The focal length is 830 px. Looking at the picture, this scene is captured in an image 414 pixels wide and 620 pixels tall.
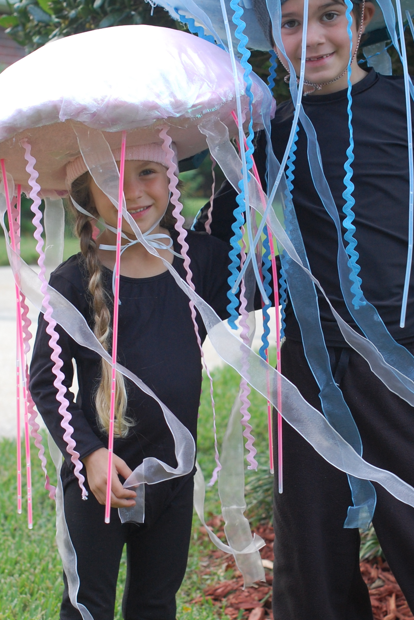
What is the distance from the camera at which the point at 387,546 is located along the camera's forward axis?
2.01 meters

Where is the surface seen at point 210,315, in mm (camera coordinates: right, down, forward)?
(8, 12, 1892)

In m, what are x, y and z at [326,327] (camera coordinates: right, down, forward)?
(0.29, 0.04, 2.04)

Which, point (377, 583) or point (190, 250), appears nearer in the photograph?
point (190, 250)

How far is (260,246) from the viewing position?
2.03 m

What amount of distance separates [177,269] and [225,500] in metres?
0.60

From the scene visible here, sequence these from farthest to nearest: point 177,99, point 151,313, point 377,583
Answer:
point 377,583 > point 151,313 > point 177,99

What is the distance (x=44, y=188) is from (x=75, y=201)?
0.41 ft

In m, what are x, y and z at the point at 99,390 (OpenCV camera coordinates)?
(-0.26, 0.19, 2.00)

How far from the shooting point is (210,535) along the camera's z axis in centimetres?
203

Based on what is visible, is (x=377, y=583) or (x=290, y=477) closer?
(x=290, y=477)

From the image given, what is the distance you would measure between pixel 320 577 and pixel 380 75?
1273mm

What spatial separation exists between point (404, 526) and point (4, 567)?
1.82 meters

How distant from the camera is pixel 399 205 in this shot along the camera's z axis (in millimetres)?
2001

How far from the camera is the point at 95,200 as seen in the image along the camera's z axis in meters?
2.12

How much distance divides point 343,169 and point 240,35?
41 cm

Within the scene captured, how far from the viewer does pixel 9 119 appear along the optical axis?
1.73 m

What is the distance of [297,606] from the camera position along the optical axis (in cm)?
211

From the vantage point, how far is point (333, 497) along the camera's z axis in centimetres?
207

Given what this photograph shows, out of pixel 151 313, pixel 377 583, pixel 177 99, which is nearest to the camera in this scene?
pixel 177 99

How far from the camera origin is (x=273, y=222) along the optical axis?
191 cm

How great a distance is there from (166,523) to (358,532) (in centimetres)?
49
